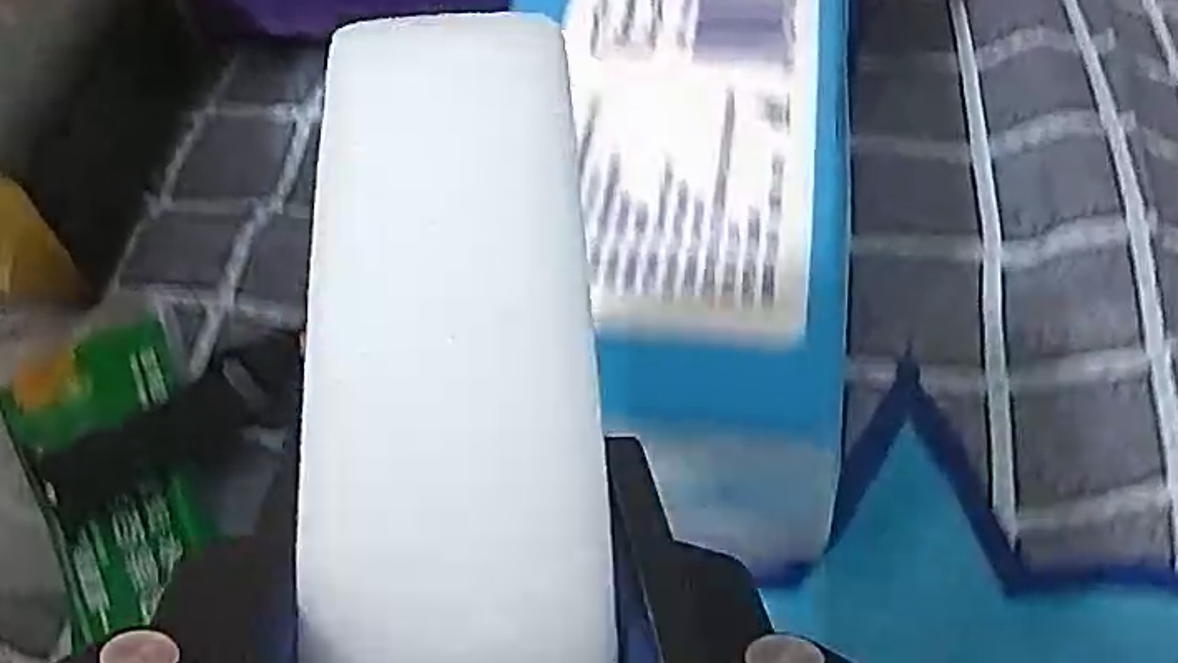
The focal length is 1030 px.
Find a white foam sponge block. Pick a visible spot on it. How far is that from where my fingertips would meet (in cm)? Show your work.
Where the fingertips would meet: at (471, 486), depth ≈ 12.9 cm
White foam sponge block: at (456, 599), depth ≈ 9.2 cm
Ahead = object depth - fingertip depth = 9.2 - 12.9 = -3.7 cm
Right of the fingertips ≈ -0.2 cm
Down from the fingertips ≈ 0.1 cm
Distance = √(ahead² + right² + down²) = √((-3.7)² + (-0.2)² + 0.1²) = 3.7 cm
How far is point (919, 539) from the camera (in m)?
0.20
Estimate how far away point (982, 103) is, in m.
0.28
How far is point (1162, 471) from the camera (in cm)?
18.6
